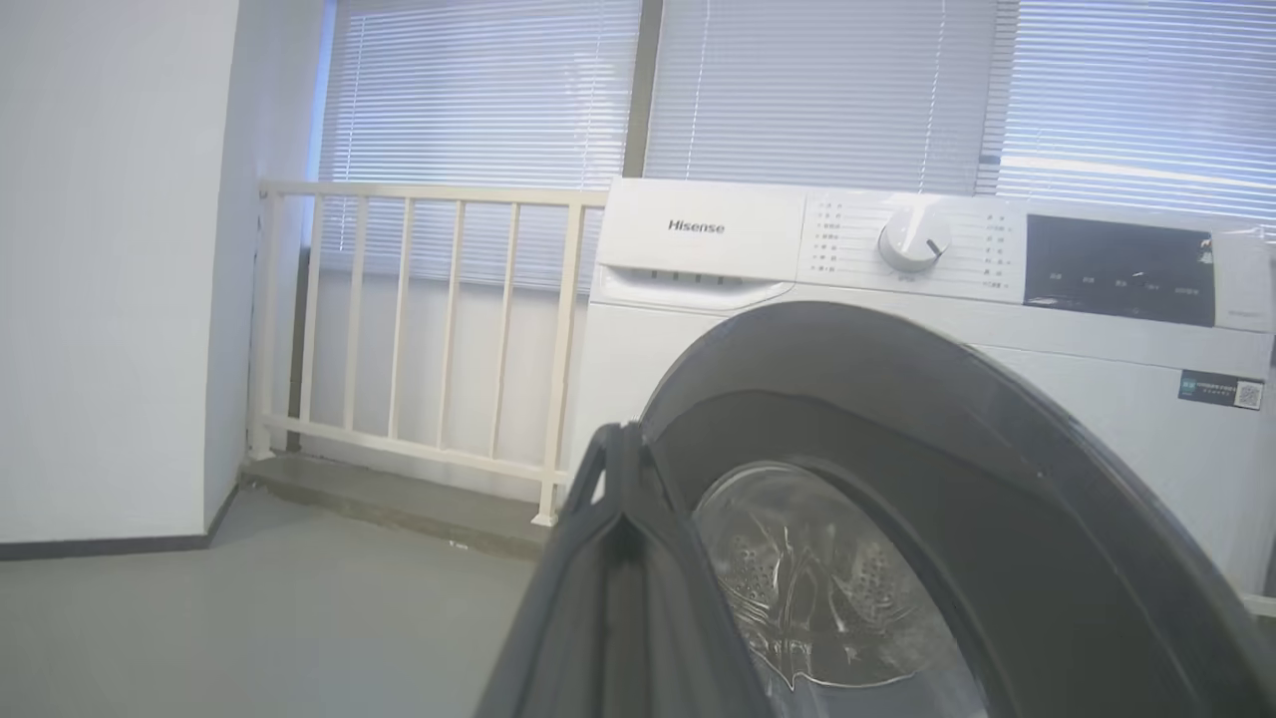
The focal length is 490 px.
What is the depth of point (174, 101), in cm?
105.8
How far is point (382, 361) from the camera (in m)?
1.438
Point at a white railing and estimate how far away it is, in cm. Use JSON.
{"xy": [546, 197], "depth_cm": 129.8}
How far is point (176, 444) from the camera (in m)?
1.122
